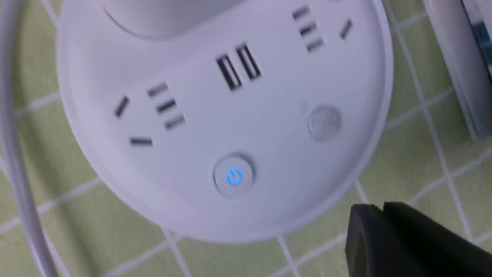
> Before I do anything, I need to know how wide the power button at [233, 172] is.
1.5 cm
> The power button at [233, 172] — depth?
13.6 cm
